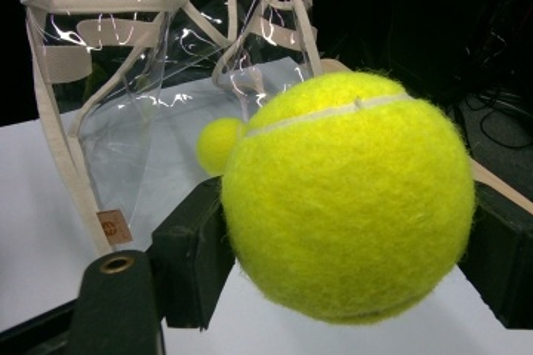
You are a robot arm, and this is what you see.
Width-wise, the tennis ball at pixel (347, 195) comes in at 5.7cm.
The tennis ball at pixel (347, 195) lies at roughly 6.3cm from the camera.
